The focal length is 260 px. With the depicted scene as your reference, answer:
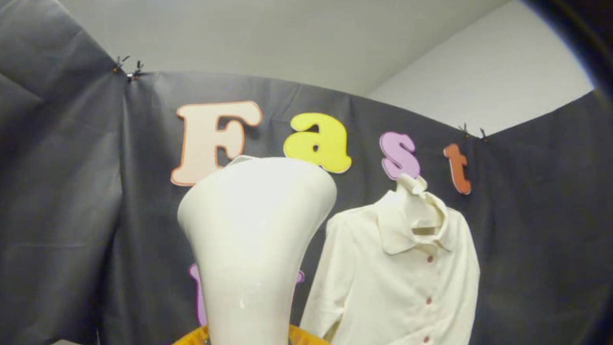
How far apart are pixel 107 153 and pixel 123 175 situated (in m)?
0.084

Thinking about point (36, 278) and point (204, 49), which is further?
point (204, 49)

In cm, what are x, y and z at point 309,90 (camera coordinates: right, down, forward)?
(2.5, -36.3, 95.0)

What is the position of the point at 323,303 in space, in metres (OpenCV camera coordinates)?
(0.035, 0.229, 0.354)

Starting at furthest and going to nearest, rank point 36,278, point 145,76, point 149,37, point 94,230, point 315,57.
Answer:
point 315,57 → point 149,37 → point 145,76 → point 94,230 → point 36,278

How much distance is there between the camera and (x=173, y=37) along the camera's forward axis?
4.643 ft

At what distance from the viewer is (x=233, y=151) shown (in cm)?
71.7

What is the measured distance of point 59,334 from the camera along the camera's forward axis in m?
0.229

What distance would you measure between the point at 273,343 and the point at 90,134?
0.682 metres

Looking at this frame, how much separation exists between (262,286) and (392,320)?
376mm

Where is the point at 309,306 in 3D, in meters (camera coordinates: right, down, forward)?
(0.015, 0.256, 0.384)

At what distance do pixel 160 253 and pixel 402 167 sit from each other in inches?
34.24

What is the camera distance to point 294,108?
882mm

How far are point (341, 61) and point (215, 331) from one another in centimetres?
228.4

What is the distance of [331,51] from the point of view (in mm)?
1902

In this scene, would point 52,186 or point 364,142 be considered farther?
point 364,142

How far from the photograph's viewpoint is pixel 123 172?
569 mm

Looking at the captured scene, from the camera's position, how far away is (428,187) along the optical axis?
3.114 feet

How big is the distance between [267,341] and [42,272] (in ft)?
1.752

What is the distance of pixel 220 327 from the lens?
87 mm

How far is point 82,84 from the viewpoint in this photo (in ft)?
1.412

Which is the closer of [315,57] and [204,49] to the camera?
[204,49]

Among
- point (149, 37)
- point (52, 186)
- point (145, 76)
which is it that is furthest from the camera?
point (149, 37)
